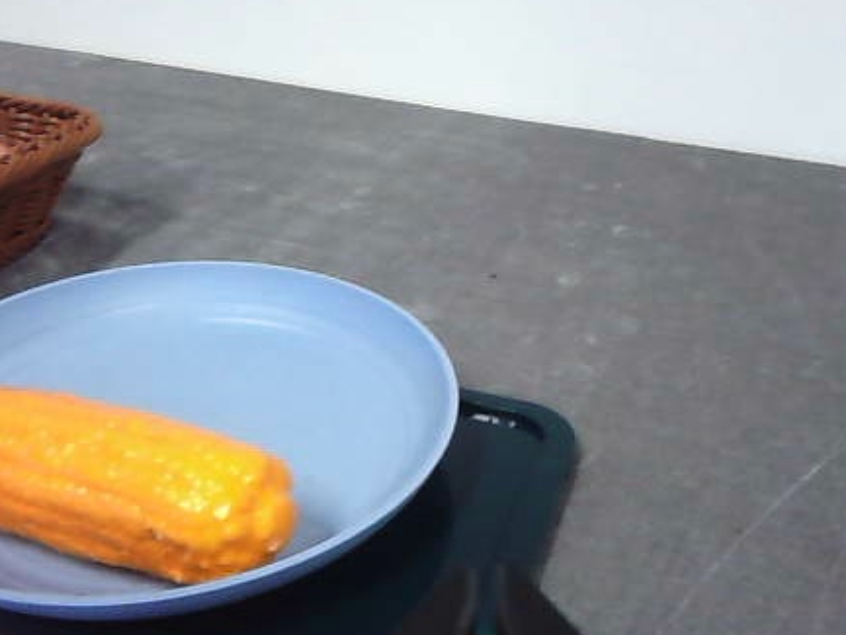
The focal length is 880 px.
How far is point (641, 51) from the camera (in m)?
0.688
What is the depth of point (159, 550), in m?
0.251
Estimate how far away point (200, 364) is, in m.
0.378
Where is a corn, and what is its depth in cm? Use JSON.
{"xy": [120, 487], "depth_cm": 25.2}
